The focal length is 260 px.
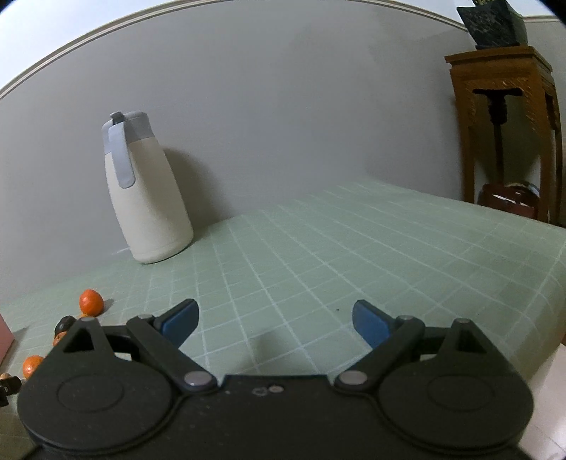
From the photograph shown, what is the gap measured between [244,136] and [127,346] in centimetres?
53.9

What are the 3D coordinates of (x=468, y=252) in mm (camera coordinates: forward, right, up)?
(231, 209, -13)

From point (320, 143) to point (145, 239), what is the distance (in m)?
0.443

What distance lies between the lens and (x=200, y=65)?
1.542 ft

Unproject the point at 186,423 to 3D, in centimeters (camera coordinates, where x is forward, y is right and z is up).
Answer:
(4.1, -1.8, -3.6)

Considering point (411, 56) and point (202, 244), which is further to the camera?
point (411, 56)

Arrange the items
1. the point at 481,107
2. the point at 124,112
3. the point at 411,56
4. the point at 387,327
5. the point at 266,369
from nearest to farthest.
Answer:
the point at 387,327
the point at 266,369
the point at 124,112
the point at 411,56
the point at 481,107

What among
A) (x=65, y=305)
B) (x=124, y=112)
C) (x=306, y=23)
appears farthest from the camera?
(x=306, y=23)

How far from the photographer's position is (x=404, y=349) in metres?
0.068

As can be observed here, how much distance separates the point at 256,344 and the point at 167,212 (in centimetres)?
31.2

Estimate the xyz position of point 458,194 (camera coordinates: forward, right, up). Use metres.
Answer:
(0.789, 0.666, 0.169)

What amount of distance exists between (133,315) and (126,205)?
0.201 meters

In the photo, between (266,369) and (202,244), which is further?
(202,244)

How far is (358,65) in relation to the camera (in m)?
0.562

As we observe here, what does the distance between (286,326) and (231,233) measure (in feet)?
0.968

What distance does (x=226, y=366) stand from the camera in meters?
0.189

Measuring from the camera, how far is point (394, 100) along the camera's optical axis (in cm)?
61.7

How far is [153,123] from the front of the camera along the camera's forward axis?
481 mm

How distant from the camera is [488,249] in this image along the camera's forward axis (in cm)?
22.1

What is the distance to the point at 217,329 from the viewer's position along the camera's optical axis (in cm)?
23.6

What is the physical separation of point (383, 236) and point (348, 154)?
0.369m

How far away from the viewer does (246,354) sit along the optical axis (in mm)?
197

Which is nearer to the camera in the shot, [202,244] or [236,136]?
[202,244]
